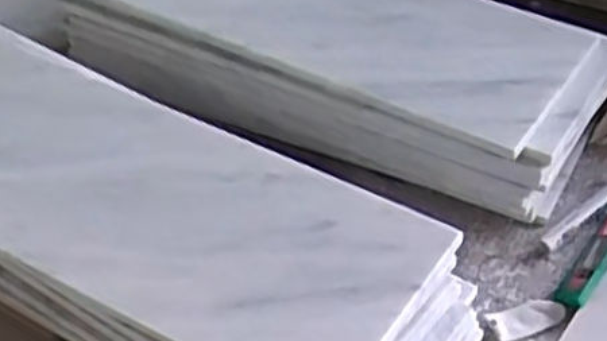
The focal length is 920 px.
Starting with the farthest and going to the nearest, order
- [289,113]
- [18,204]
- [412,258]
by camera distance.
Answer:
[289,113] > [18,204] > [412,258]

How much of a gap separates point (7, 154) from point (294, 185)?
0.202 metres

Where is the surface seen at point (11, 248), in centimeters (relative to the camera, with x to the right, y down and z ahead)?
(-17.8, 4.9, 59.5)

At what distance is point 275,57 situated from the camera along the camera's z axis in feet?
2.422

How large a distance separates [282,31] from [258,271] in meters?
0.255

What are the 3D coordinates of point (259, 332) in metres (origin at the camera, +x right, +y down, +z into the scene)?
(-0.024, 0.093, 0.532)

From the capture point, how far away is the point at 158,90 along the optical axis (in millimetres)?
878

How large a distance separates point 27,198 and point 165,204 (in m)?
0.090

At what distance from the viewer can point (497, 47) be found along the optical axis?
725mm

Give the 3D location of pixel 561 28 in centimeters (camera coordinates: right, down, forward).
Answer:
(21.0, -11.6, 73.0)

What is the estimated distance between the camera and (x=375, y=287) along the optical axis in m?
0.548

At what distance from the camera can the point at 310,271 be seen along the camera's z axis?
562mm

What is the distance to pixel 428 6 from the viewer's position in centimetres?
78.2

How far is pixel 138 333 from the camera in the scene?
555 mm

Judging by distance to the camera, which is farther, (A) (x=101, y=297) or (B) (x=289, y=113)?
(B) (x=289, y=113)

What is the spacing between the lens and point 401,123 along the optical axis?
69.4 cm

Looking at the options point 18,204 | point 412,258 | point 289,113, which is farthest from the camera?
point 289,113

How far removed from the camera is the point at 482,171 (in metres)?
0.687

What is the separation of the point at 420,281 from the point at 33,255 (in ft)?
0.780

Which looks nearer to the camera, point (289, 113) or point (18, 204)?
point (18, 204)

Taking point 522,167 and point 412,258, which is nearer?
point 412,258

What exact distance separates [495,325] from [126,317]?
0.849 ft

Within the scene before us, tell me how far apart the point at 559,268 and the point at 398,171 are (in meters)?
0.156
